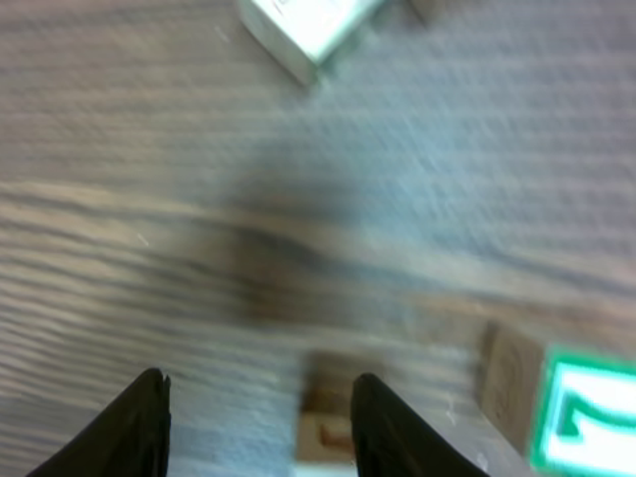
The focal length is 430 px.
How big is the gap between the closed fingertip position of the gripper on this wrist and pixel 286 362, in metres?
0.041

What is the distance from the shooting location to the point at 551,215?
5.39 inches

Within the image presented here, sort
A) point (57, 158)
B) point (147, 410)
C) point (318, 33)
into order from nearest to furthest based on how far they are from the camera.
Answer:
point (147, 410), point (318, 33), point (57, 158)

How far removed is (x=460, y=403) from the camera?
137 millimetres

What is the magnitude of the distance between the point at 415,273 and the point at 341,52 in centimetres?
7.2

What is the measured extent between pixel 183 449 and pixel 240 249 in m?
0.068

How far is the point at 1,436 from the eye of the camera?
0.133m

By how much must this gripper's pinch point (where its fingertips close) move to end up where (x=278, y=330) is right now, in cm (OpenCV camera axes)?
(-0.2, -0.5, 4.1)

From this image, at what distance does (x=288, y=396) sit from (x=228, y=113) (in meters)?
0.092

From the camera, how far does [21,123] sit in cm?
13.3

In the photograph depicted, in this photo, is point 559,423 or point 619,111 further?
point 619,111

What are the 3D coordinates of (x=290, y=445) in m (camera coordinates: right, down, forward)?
(-0.009, 0.066, 0.136)

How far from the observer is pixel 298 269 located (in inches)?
5.33

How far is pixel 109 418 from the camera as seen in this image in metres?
0.067

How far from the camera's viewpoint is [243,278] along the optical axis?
0.135m

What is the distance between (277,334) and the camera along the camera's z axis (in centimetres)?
13.5

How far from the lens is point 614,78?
13.7cm

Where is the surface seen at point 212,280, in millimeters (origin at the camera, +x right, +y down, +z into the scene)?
(-34, 13, 135)

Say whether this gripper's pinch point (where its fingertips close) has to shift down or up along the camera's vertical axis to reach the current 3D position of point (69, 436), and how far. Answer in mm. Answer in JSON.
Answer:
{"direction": "down", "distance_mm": 31}

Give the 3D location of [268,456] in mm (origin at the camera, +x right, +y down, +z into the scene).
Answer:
(-16, 69, 135)

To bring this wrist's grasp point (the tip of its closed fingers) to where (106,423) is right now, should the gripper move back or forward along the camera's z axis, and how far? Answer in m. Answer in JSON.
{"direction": "back", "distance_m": 0.029}

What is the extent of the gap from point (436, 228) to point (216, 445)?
9.8 cm

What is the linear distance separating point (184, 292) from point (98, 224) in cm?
3.6

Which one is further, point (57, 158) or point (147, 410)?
point (57, 158)

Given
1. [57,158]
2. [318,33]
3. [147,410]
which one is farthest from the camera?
[57,158]

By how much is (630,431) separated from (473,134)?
85 mm

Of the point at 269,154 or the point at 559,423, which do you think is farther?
the point at 269,154
